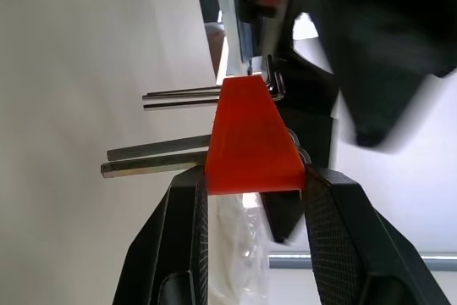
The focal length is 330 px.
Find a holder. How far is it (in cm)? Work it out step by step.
Position in the image: (252, 143)
Endpoints: (211, 136), (288, 132)
Size in the image = sqrt((288 - 211)**2 + (136 - 132)**2) = 77 px
True size ~ 2.5 cm
Distance from the camera = focal length * true size / size in the image = 330 * 2.5 / 77 = 10.7 cm
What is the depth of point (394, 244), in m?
0.06
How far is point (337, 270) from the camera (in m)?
0.07
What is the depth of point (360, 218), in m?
0.07
